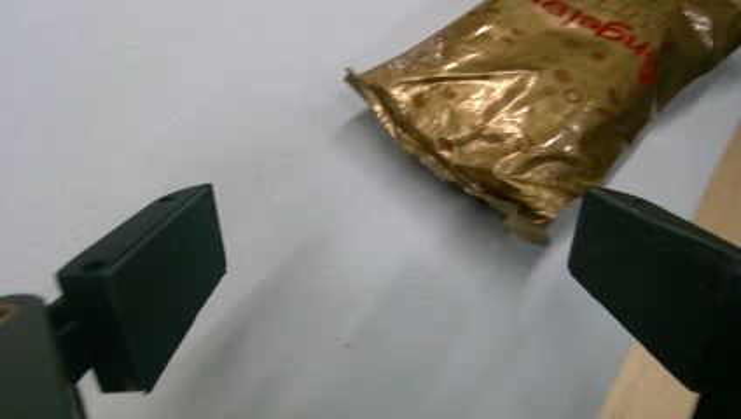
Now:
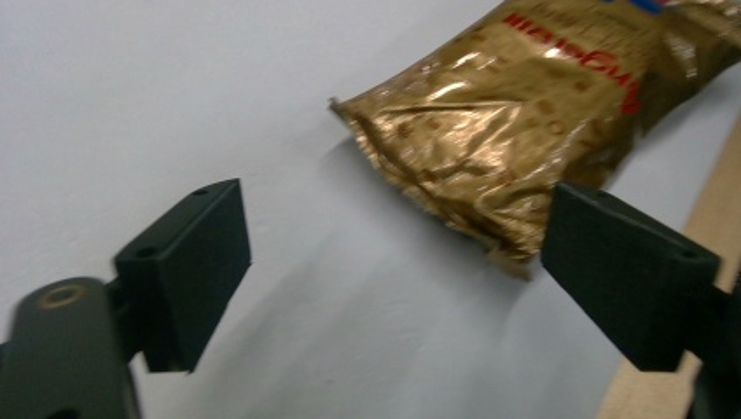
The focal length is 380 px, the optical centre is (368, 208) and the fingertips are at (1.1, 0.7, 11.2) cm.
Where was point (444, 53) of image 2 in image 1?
[459, 25]
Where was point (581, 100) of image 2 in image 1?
[598, 69]
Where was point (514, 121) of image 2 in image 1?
[530, 90]
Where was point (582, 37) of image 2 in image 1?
[598, 9]
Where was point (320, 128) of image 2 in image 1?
[336, 99]
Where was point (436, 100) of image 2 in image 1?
[451, 70]
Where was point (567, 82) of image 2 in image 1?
[583, 52]
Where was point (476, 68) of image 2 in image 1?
[491, 40]
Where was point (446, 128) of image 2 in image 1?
[462, 97]
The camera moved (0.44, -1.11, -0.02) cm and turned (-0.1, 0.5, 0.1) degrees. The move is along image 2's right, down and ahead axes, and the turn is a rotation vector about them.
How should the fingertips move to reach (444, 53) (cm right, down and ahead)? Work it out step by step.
In image 1: (459, 25)
Lens distortion: small
Without the rotation = (459, 25) rotated by (0.1, -0.5, -0.1) degrees = (455, 24)
Disparity in y = 24 - 53 = -29 px
Pixels from centre = 24 - 208 = -184 px
Depth = (focal length × move down - pixels from centre × move ahead) / disparity = (380 × (-1.11) - (-184) × (-0.02)) / (-29) = (-421.8 - 3.68) / (-29) = -425.48 / (-29) = 14.7 cm
Right of the camera = (x - centre x) × depth / focal length = (444 - 368) × 14.7 / 380 = 2.9 cm
Down from the camera = (y - centre y) × depth / focal length = (53 - 208) × 14.7 / 380 = -6.0 cm
From the fingertips = (right, down, depth) - fingertips = (2.9, -6.0, 14.7) - (1.1, 0.7, 11.2) = (1.8, -6.7, 3.5) cm
If I closed now, would that point be between the fingertips? no
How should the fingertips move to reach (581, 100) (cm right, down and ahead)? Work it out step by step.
In image 1: (598, 69)
Lens distortion: small
Without the rotation = (598, 69) rotated by (0.1, -0.5, -0.1) degrees = (593, 69)
Disparity in y = 69 - 100 = -31 px
Pixels from centre = 69 - 208 = -139 px
Depth = (focal length × move down - pixels from centre × move ahead) / disparity = (380 × (-1.11) - (-139) × (-0.02)) / (-31) = (-421.8 - 2.78) / (-31) = -424.58 / (-31) = 13.7 cm
Right of the camera = (x - centre x) × depth / focal length = (581 - 368) × 13.7 / 380 = 7.7 cm
Down from the camera = (y - centre y) × depth / focal length = (100 - 208) × 13.7 / 380 = -3.9 cm
From the fingertips = (right, down, depth) - fingertips = (7.7, -3.9, 13.7) - (1.1, 0.7, 11.2) = (6.6, -4.6, 2.5) cm
If I closed now, would that point be between the fingertips? no
